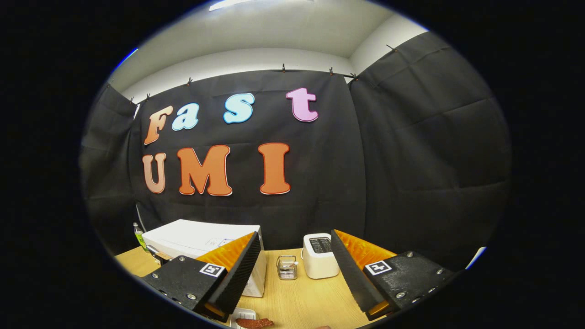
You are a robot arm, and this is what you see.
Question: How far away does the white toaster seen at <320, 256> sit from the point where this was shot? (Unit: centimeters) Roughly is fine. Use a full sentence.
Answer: The camera sees the white toaster seen at <320, 256> at a depth of 39 cm.

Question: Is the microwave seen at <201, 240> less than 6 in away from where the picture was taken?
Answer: no

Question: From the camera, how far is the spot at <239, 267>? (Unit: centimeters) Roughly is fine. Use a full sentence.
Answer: The estimated depth of the spot at <239, 267> from the camera is 8 cm.

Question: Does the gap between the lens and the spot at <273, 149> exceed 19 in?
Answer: yes

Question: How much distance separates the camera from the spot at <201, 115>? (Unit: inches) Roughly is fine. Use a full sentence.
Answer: The spot at <201, 115> has a depth from the camera of 29 in.

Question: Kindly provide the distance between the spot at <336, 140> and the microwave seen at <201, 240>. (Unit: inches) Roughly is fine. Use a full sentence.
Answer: The 3D distance between the spot at <336, 140> and the microwave seen at <201, 240> comes to 34 in.

